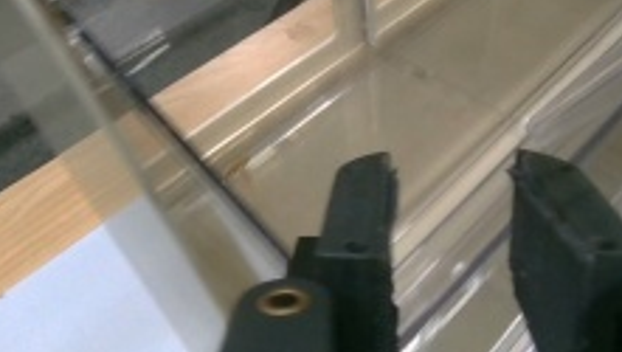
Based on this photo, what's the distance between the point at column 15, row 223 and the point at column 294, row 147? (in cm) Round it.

27

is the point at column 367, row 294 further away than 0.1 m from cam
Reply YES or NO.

NO

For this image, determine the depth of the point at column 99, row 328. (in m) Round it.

0.35

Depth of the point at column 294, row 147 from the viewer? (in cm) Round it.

25

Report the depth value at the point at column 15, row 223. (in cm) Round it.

43

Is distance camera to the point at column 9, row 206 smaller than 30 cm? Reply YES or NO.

NO

